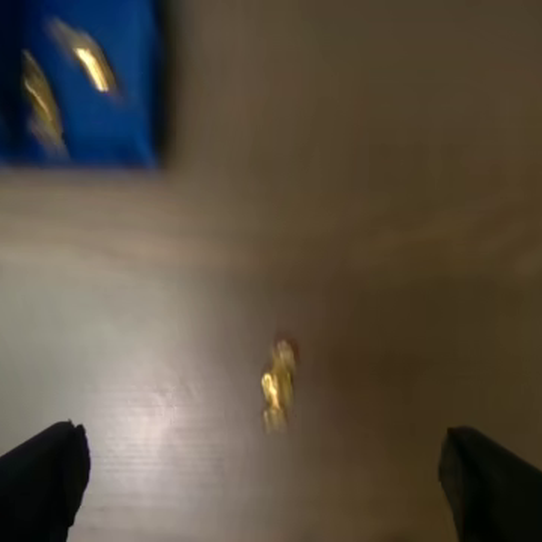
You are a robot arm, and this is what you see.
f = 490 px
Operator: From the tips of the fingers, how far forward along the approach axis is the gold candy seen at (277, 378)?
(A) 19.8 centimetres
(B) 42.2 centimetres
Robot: A
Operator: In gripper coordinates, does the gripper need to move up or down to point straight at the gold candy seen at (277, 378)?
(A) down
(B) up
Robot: A
